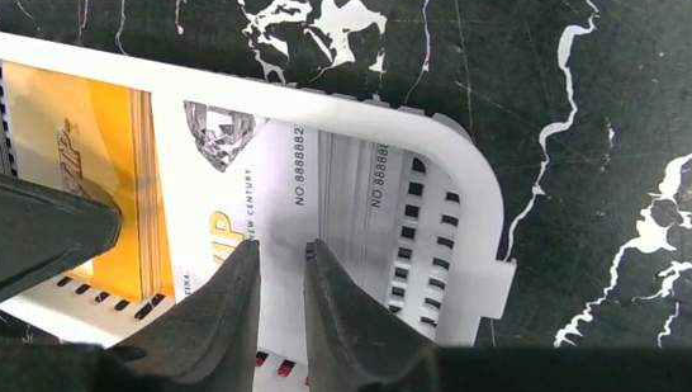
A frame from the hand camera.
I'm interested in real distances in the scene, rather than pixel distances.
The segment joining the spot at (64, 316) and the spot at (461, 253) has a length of 15 cm.
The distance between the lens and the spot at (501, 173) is 16 cm.
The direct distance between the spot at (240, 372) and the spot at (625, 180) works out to 11 cm.
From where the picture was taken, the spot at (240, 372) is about 9 cm away.
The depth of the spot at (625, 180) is 15 cm.
